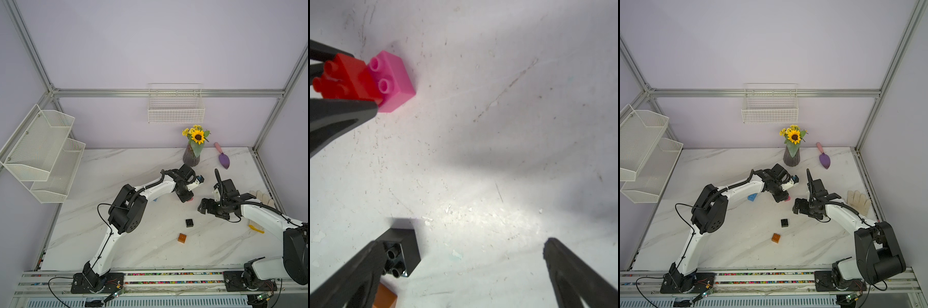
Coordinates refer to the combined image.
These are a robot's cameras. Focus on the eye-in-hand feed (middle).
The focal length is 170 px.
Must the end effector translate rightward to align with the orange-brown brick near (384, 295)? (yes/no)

no

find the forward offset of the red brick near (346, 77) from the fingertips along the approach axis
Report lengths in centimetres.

The red brick near (346, 77): 5.4 cm.

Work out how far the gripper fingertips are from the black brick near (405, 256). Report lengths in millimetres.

83 mm, roughly.

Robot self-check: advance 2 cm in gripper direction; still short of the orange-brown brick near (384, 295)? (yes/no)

yes

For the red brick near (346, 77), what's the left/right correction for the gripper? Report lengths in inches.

From here, 2.9 in to the left.

